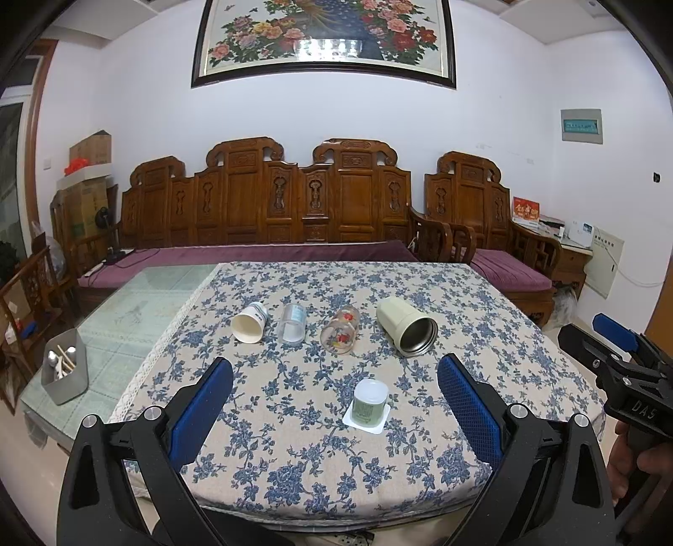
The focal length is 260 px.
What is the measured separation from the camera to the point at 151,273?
84.7cm

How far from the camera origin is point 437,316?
0.631 m

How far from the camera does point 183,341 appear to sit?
498 millimetres

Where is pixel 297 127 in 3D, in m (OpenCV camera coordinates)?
(-0.244, -0.996, 1.395)

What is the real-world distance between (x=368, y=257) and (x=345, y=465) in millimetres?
1118

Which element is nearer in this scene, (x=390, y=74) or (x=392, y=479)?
(x=392, y=479)

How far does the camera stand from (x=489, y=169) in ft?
4.819

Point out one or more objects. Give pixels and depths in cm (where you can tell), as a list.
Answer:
- flowered glass [341, 330]
- white square coaster [379, 428]: 34.5 cm
- white paper cup [248, 322]: 50.8 cm
- clear plastic cup [292, 324]
- carved wooden sofa [269, 223]: 152.6 cm
- cream steel tumbler [406, 326]: 46.0 cm

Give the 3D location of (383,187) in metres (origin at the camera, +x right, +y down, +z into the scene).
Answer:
(0.293, -0.615, 1.511)

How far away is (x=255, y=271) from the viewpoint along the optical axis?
857 mm

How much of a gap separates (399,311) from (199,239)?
1.495m

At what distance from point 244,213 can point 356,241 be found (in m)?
0.726

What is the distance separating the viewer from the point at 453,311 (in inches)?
25.63

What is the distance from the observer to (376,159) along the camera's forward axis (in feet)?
4.822

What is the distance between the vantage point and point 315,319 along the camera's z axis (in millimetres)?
609

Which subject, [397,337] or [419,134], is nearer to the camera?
[397,337]

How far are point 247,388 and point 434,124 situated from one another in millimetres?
1786

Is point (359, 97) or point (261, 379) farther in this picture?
point (359, 97)
